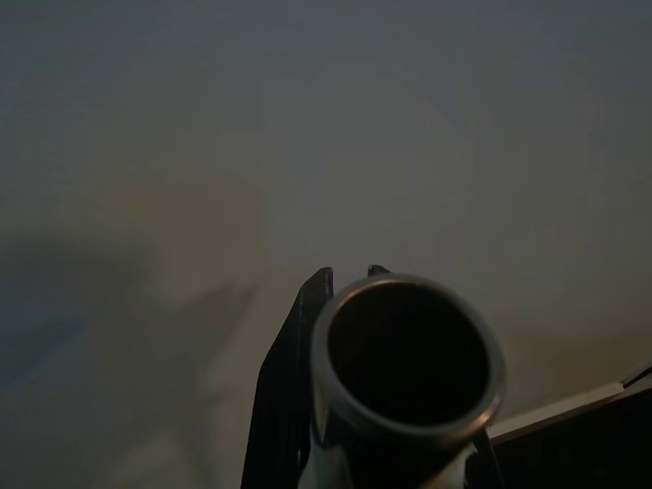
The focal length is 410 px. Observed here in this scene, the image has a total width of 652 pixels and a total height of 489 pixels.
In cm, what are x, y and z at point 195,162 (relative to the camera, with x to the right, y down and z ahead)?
(-5.3, -3.4, 16.3)

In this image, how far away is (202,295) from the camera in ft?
0.67

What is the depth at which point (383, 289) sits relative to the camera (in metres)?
0.07

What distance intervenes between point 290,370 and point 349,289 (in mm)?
19

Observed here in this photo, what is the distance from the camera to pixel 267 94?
159 mm

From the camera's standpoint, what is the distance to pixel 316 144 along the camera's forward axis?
17.9 cm

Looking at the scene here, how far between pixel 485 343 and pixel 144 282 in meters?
0.17

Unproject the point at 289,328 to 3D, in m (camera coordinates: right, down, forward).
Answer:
(-0.007, 0.016, 0.080)

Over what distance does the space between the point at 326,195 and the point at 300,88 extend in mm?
52

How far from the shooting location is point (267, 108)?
0.16m

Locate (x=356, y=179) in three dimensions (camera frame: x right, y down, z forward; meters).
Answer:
(0.014, -0.032, 0.196)

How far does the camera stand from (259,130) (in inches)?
6.54

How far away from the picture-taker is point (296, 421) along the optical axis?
67mm

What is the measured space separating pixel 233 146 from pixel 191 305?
0.279ft

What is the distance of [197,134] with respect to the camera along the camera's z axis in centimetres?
15.8

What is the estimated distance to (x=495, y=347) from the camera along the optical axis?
0.06m
